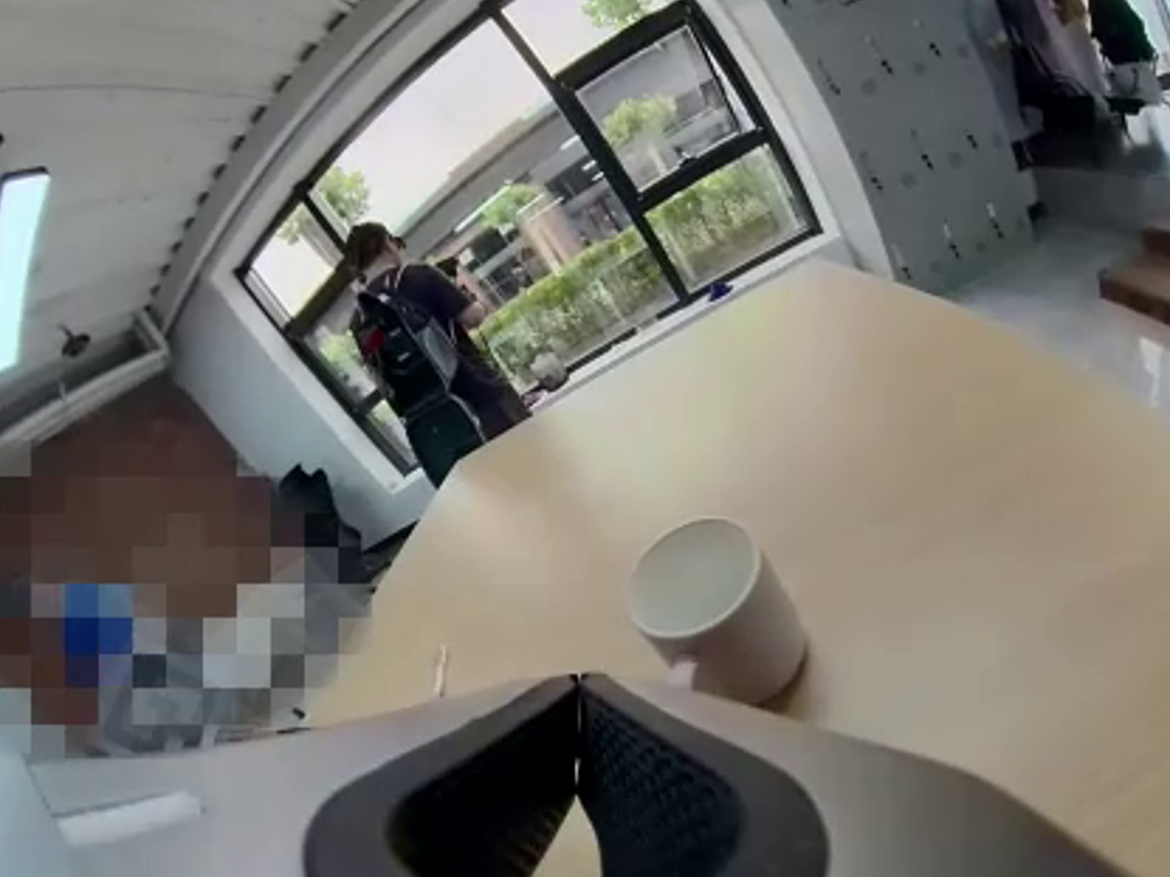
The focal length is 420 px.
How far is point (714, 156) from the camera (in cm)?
199.1
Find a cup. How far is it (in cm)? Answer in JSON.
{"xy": [709, 599], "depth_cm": 19.8}
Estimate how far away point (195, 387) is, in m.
2.711
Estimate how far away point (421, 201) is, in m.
2.283
